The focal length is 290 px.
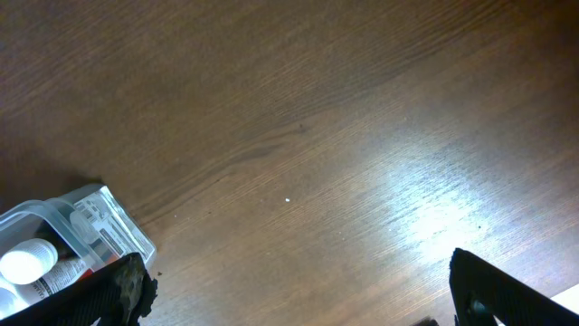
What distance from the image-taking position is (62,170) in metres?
0.321

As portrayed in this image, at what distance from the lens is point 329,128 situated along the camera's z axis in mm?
329

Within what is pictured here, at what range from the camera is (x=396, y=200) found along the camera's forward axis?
355mm

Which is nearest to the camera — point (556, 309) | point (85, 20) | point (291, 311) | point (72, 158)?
point (556, 309)

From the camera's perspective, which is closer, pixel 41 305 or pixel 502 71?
pixel 41 305

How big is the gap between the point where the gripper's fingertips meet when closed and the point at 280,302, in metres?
0.319

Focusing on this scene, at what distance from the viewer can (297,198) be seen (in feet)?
1.137

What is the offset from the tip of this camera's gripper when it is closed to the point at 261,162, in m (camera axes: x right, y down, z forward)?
(-0.029, -0.034, 0.239)

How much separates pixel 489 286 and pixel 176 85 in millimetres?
310

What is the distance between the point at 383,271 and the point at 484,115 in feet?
0.736

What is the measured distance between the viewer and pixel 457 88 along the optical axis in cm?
32.8

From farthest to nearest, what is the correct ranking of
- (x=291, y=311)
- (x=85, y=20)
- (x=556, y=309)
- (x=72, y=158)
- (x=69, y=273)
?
(x=291, y=311) > (x=72, y=158) > (x=85, y=20) > (x=69, y=273) > (x=556, y=309)

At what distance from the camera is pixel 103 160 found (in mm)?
322

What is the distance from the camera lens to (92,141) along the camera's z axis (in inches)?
12.45

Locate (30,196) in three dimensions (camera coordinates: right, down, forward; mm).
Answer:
(-288, 39, 326)

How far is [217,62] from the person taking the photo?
306mm

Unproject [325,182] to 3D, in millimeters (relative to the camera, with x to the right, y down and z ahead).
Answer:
(45, 24, 344)

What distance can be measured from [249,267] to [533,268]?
1.238 ft

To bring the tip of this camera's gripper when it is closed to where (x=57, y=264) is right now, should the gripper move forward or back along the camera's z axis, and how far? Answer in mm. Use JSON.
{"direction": "forward", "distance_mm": 148}

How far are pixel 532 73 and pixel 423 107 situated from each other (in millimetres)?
129

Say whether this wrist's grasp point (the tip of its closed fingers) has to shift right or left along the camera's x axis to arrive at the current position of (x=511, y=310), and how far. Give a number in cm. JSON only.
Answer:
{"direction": "right", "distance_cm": 5.0}

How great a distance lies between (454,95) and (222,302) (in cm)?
37.5

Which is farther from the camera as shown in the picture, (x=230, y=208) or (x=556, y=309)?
(x=230, y=208)

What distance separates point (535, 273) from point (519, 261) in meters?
0.031

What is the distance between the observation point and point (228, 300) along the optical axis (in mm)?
373

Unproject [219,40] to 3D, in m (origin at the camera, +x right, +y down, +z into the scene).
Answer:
(-0.069, -0.125, 0.301)

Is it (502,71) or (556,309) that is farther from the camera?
(502,71)
